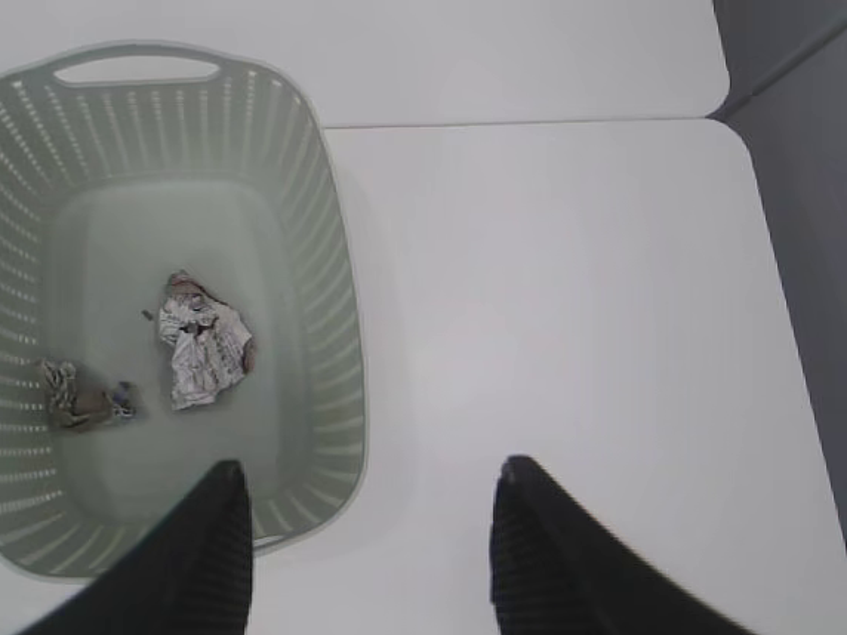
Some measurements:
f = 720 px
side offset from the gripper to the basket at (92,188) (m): left by 0.14
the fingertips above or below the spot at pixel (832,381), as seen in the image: below
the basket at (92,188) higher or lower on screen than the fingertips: higher
